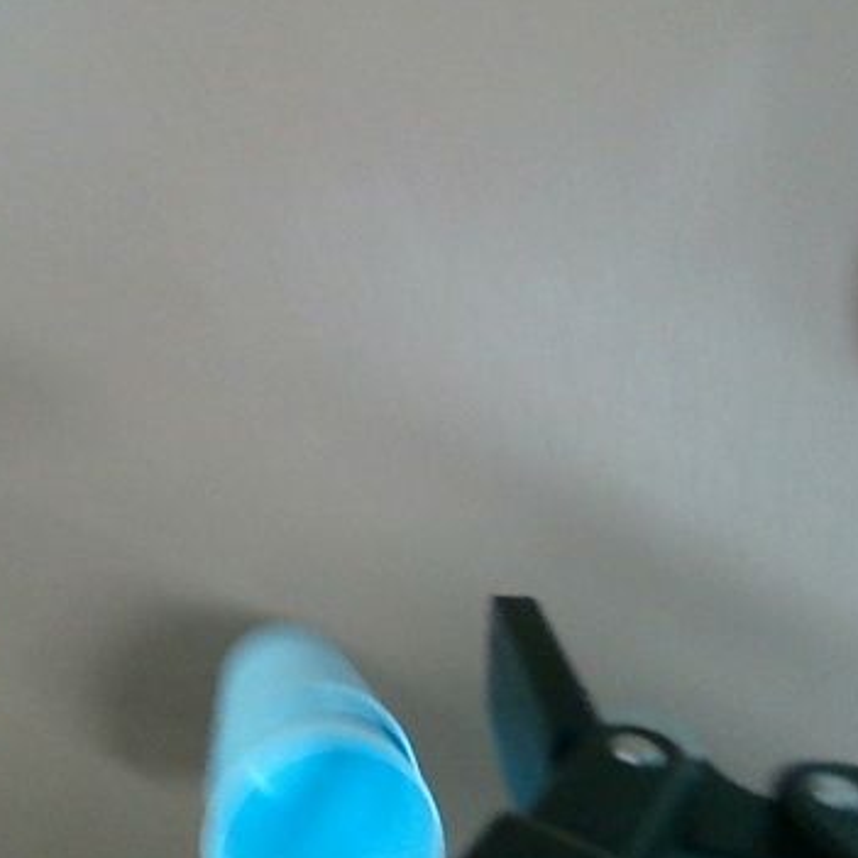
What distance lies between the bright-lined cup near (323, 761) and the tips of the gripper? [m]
I'd put it at 0.137 metres.
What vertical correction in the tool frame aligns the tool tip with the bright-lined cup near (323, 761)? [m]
You'd move 0.085 metres down.
